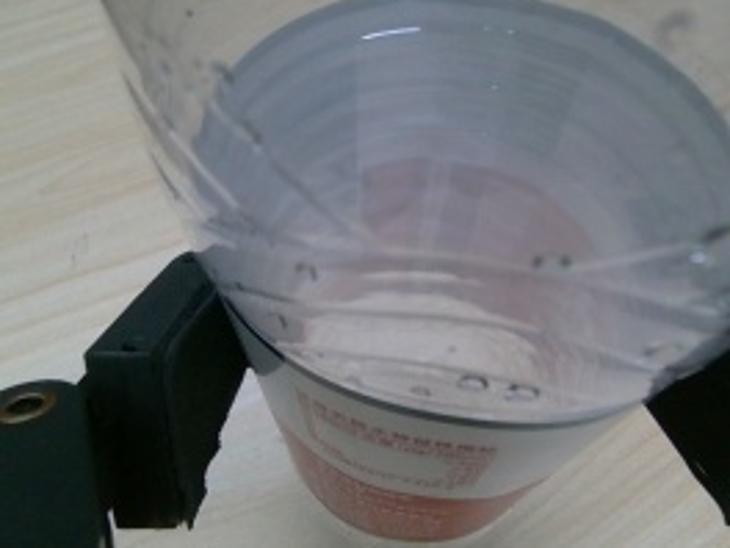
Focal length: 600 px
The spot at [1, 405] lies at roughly 6.8 cm from the camera.
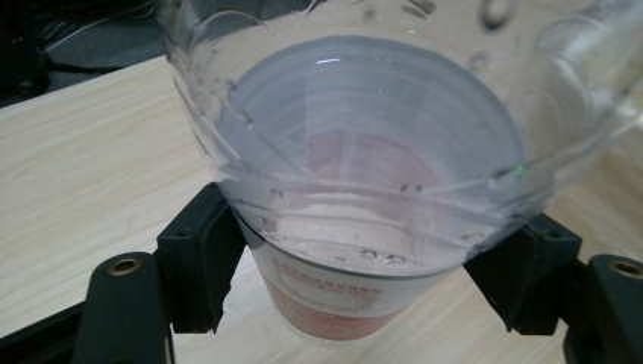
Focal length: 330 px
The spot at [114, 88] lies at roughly 37.4 cm from the camera.
